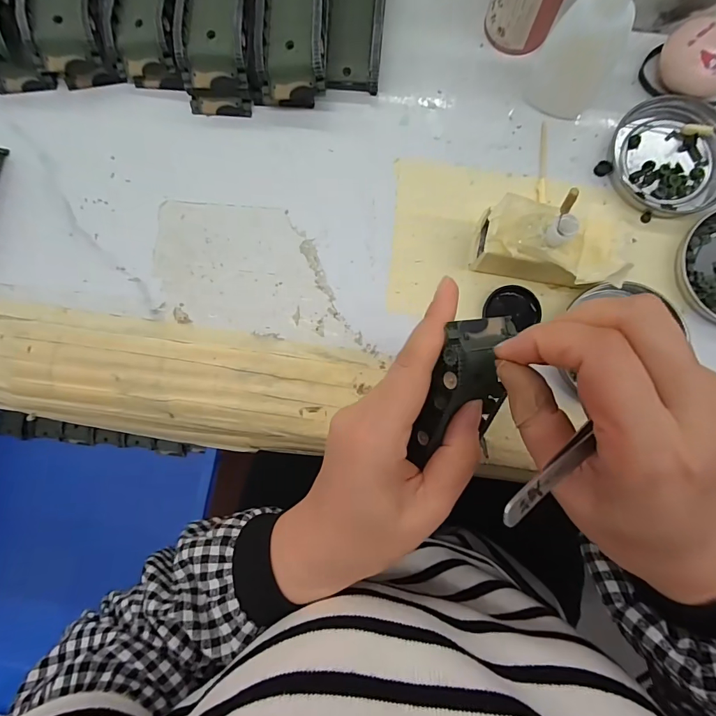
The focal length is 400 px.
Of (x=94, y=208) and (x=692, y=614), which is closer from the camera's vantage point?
(x=692, y=614)

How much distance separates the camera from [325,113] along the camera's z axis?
0.292 m

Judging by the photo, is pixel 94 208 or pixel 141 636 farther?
pixel 94 208

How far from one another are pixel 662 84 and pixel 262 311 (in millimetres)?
311

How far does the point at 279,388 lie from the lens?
0.261 m

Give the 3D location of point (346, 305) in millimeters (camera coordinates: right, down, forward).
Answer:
(-8, -34, 272)

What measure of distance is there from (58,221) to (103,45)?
12.3cm

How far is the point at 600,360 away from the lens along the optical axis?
0.442ft

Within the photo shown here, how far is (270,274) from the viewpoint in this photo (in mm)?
277

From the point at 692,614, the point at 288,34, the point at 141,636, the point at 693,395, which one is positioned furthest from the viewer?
the point at 288,34

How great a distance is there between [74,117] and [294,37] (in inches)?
6.69

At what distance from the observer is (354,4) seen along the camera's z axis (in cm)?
28.5

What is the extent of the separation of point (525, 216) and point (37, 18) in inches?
13.48

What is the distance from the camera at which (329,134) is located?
289 millimetres

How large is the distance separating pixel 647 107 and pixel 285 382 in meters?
0.302

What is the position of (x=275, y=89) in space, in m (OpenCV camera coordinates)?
(-0.055, -0.179, 0.277)

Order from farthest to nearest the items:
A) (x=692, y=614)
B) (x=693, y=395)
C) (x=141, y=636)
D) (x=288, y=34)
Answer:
(x=288, y=34)
(x=141, y=636)
(x=692, y=614)
(x=693, y=395)

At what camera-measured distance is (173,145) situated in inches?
11.43

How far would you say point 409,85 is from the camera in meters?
0.290

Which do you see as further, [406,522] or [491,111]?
[491,111]

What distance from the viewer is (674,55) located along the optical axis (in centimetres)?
26.8

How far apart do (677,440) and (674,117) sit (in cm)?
26.7

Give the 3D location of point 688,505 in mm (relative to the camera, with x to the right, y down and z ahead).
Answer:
(108, 48, 128)
